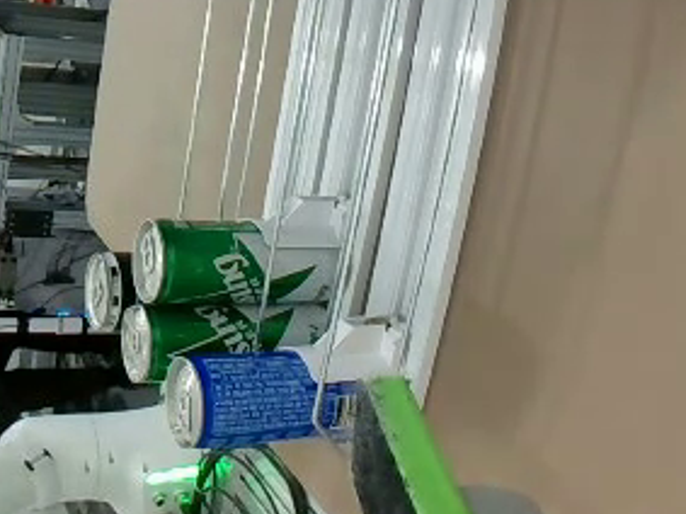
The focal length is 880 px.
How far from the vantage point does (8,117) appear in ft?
7.945

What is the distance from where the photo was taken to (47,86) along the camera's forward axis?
273.0 cm

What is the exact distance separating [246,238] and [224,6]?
309 millimetres

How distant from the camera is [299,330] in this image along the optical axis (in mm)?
586

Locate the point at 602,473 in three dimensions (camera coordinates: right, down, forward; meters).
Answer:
(0.128, 0.105, 0.412)

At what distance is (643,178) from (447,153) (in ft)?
0.451

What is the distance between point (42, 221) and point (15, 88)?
481mm

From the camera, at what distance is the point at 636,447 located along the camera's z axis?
396 millimetres

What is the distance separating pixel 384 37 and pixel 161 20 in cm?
41.7

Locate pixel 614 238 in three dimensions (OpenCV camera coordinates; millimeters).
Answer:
(130, -7, 409)

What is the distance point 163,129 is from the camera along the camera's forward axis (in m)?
0.890

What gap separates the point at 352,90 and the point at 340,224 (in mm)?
89

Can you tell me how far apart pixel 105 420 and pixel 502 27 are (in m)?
0.785

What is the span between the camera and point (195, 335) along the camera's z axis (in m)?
0.540

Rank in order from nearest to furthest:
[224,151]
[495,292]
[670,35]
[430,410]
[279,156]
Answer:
[670,35]
[495,292]
[430,410]
[279,156]
[224,151]

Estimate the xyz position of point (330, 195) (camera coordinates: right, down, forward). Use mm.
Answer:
(-8, -40, 581)

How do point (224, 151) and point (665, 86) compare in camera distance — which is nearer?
point (665, 86)

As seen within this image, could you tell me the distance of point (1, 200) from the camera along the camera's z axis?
8.622ft

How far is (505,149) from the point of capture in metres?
0.473

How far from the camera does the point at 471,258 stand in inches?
19.56

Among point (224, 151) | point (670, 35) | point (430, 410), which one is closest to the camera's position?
point (670, 35)

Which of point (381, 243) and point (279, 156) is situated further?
point (279, 156)

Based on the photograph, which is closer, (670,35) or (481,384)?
(670,35)
